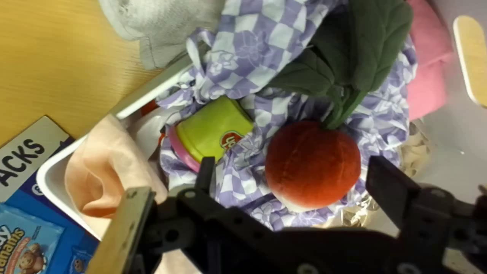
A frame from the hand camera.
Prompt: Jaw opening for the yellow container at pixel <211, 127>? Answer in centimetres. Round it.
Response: About 4 cm

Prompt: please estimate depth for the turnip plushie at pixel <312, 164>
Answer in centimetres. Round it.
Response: About 20 cm

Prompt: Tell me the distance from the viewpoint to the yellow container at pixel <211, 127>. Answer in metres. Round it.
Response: About 0.21 m

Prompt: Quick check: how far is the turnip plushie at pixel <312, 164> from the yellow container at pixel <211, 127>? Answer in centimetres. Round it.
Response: About 8 cm

